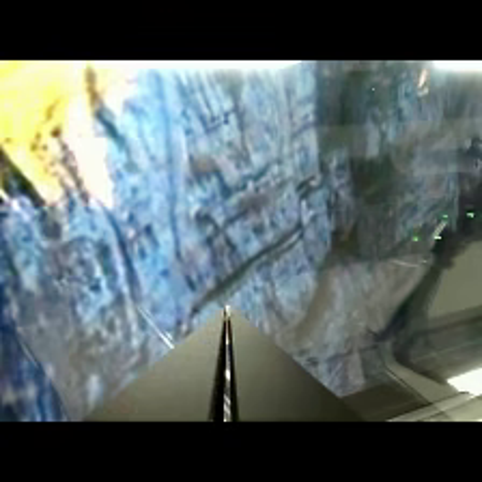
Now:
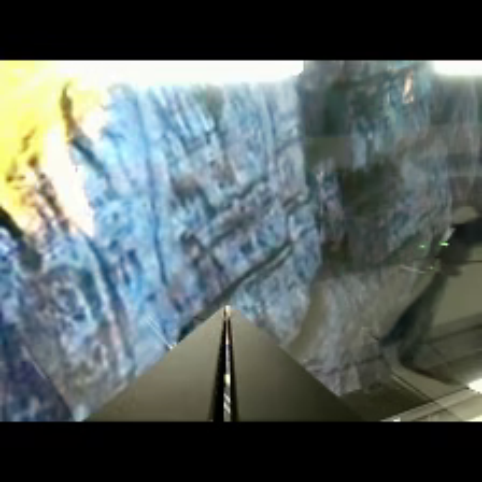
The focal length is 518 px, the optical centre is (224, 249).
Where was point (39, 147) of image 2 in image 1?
[63, 117]
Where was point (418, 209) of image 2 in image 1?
[427, 201]
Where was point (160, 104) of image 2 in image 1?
[181, 81]
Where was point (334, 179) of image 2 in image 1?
[347, 168]
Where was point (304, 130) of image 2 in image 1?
[320, 116]
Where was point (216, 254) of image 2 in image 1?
[229, 234]
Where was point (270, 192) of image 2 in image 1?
[283, 175]
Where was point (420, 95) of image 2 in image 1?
[434, 88]
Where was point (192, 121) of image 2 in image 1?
[212, 100]
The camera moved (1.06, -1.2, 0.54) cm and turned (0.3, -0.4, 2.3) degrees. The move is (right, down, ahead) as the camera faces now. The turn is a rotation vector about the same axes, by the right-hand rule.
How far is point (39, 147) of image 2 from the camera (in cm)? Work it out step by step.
Match in image 1: (63, 117)
Lens distortion: small
Corrected for the turn = (63, 117) rotated by (-0.3, 0.4, -2.3) degrees = (62, 127)
Parallax in x = 62 - 39 = 23 px
Pixels from centre = 62 - 224 = -162 px
Depth = (focal length * move right - pixels from centre * move ahead) / parallax = (518 * 1.06 - (-162) * 0.54) / 23 = (549.08 - (-87.48)) / 23 = 636.56 / 23 = 27.7 cm
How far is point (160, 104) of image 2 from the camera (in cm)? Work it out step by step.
Match in image 1: (181, 81)
Lens distortion: small
Corrected for the turn = (181, 81) rotated by (-0.3, 0.4, -2.3) degrees = (178, 86)
Parallax in x = 178 - 160 = 18 px
Pixels from centre = 178 - 224 = -46 px
Depth = (focal length * move right - pixels from centre * move ahead) / parallax = (518 * 1.06 - (-46) * 0.54) / 18 = (549.08 - (-24.84)) / 18 = 573.92 / 18 = 31.9 cm
